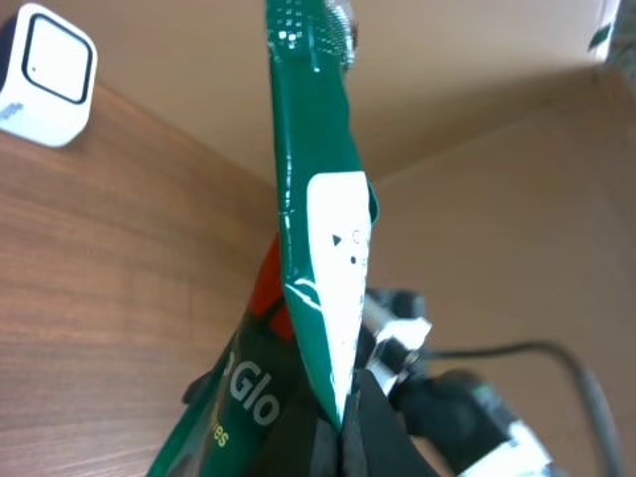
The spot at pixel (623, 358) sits 709 mm from the camera.
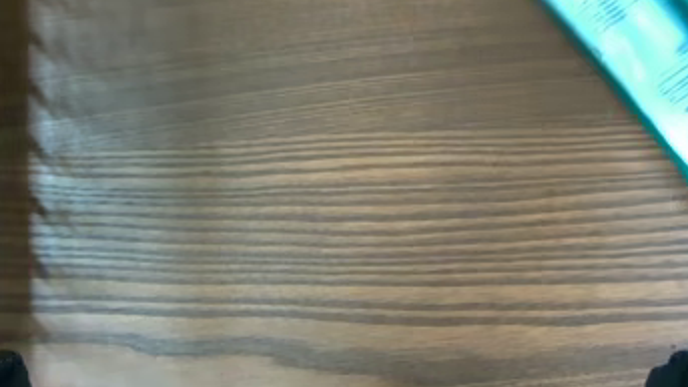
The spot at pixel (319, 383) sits 373 mm from the camera.
